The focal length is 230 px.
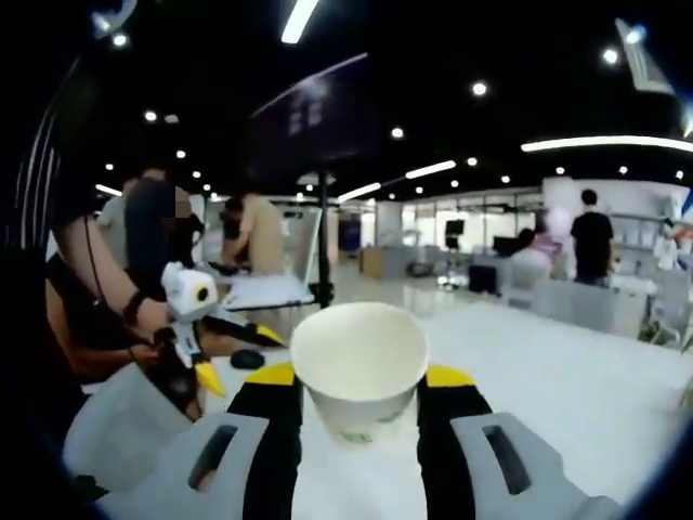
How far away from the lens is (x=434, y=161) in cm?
438.5

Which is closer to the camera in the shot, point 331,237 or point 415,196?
point 415,196

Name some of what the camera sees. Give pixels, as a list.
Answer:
- held cup [360, 368]

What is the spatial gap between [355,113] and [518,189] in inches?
228.31

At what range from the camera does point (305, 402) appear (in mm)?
395

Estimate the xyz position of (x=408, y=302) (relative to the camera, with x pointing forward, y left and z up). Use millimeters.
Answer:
(3777, -847, -665)

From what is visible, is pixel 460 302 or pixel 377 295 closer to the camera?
pixel 460 302

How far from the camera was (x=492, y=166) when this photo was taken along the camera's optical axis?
4.070 metres

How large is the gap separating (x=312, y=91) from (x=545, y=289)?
125.1 cm

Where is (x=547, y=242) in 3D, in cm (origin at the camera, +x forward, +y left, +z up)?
(197.6, -217.3, 24.5)

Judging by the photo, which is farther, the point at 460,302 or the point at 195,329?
the point at 460,302

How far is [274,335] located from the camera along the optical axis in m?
0.338

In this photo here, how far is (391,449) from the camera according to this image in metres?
0.276

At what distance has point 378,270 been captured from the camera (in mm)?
5504

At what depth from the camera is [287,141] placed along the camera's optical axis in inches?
25.88

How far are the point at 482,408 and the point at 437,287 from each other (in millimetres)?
5119

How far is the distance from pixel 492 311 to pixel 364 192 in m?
5.354

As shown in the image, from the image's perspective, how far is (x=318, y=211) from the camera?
618 mm
